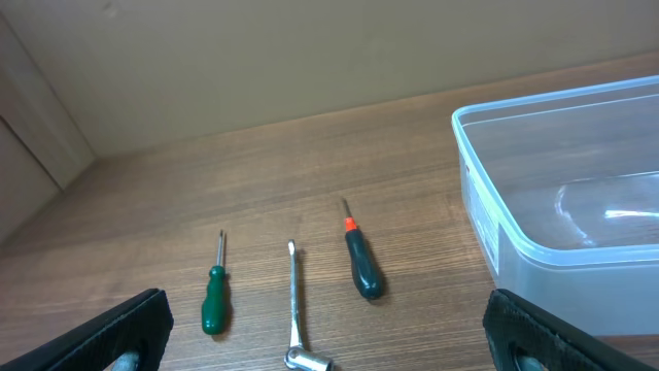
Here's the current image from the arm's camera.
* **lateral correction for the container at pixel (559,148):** Right: 21.7 cm
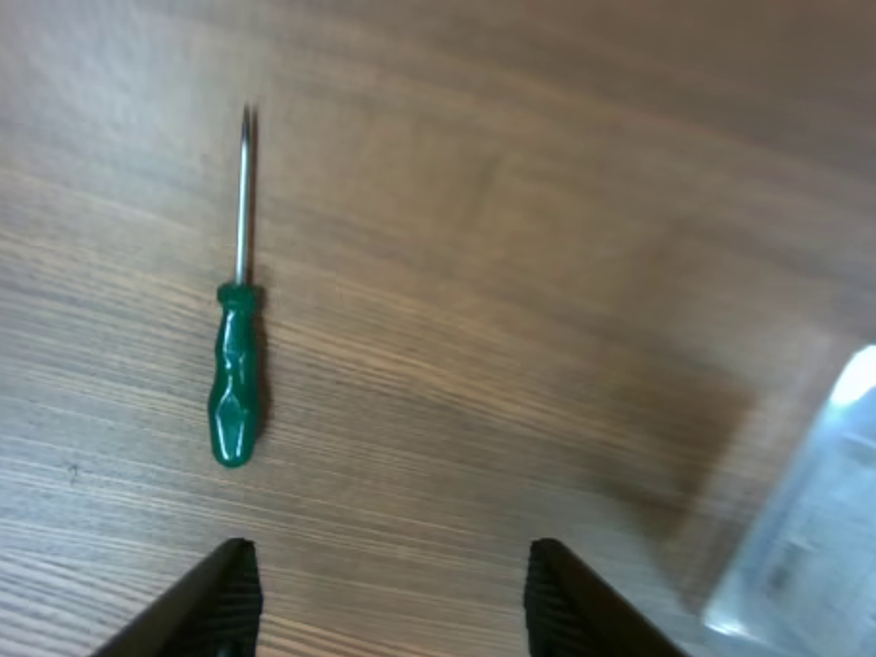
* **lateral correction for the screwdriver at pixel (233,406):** Left: 6.3 cm
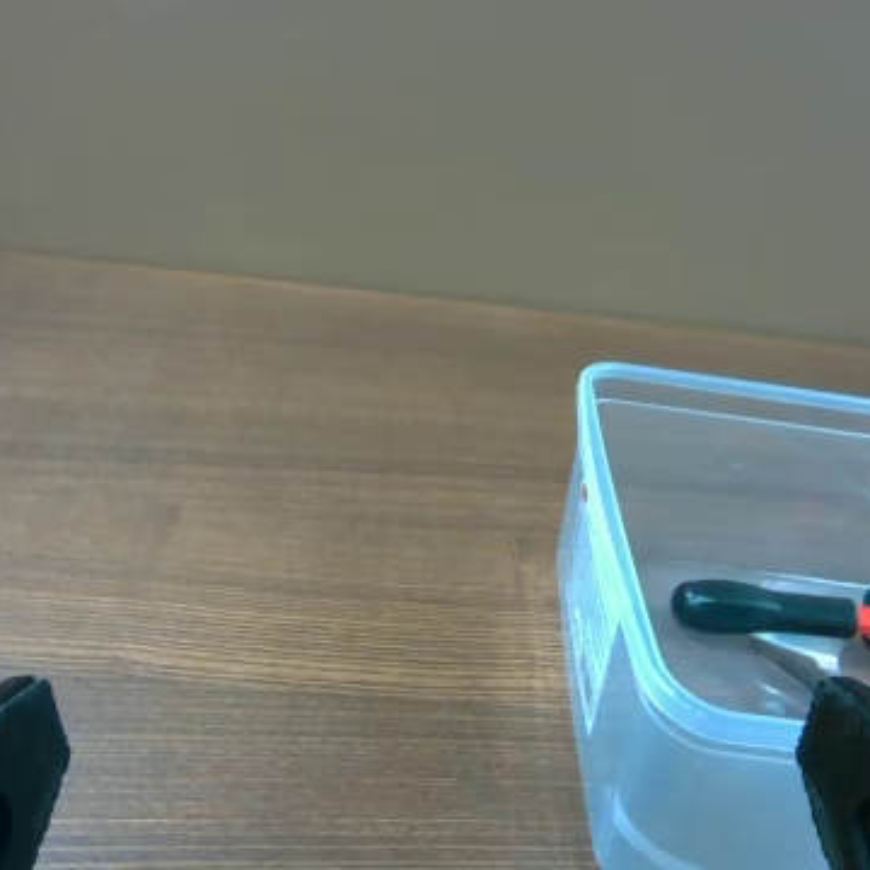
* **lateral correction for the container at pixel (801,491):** Right: 16.5 cm
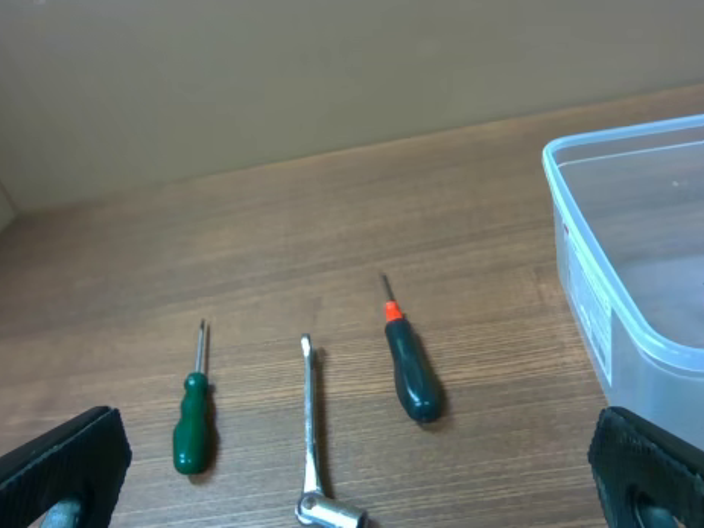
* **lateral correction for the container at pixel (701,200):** Right: 21.7 cm
